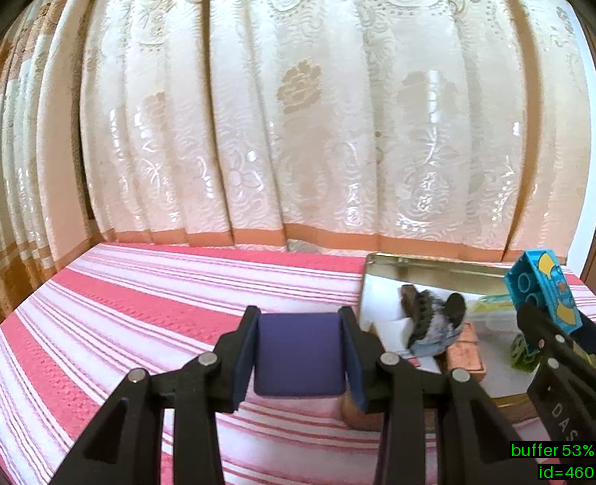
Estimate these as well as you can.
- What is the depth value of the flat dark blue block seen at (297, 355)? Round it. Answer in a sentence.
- The flat dark blue block seen at (297, 355) is at a depth of 9cm.
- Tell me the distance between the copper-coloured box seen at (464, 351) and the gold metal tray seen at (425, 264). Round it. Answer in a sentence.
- The Euclidean distance from the copper-coloured box seen at (464, 351) to the gold metal tray seen at (425, 264) measures 13cm.
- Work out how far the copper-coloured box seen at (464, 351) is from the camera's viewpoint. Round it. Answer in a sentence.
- Seen from the camera, the copper-coloured box seen at (464, 351) lies at a depth of 17cm.
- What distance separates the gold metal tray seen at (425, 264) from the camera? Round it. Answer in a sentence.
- From the lens, the gold metal tray seen at (425, 264) is about 28cm away.
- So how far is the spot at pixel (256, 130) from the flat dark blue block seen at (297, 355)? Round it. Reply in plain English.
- Straight-line distance, the spot at pixel (256, 130) to the flat dark blue block seen at (297, 355): 31cm.
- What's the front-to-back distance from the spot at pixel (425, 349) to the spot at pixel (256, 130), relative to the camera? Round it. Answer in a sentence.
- How much farther the spot at pixel (256, 130) is than the spot at pixel (425, 349) from the camera: 16cm.
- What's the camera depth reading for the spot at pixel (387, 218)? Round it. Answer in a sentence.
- The estimated depth of the spot at pixel (387, 218) from the camera is 37cm.
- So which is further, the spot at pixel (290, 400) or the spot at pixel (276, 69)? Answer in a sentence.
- Depth comparison of the spot at pixel (290, 400) and the spot at pixel (276, 69): the farther is the spot at pixel (276, 69).
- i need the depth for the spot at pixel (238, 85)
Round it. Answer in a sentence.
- Along the camera's viewing axis, the spot at pixel (238, 85) is 28cm out.
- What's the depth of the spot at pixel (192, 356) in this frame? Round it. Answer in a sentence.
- Measured from the camera, the spot at pixel (192, 356) is 20cm away.
